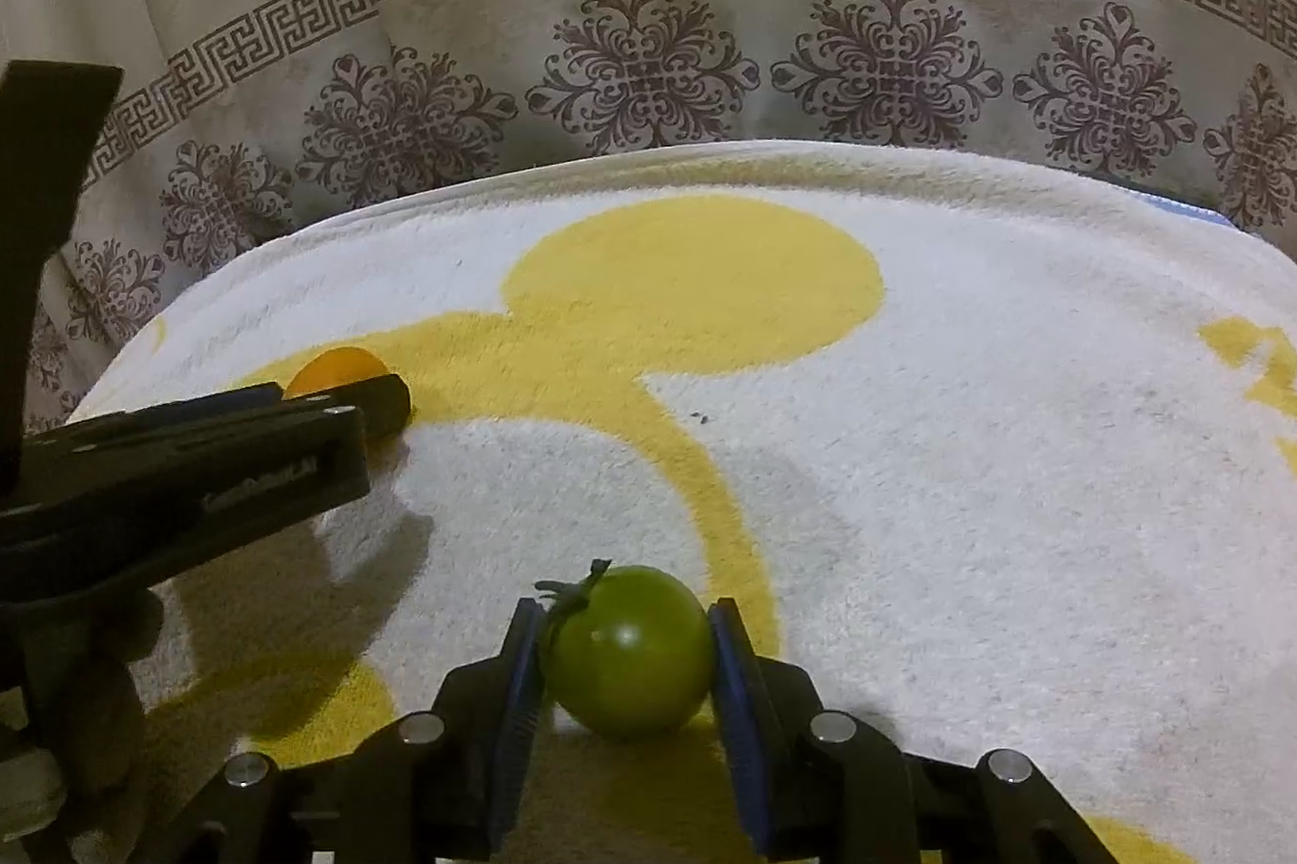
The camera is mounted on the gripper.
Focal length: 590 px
A gripper closing on the green tomato located at [633, 661] needs an opening of about 3 cm.
Of the orange tomato located at [328, 368] and the green tomato located at [633, 661], the one sitting further away is the orange tomato.
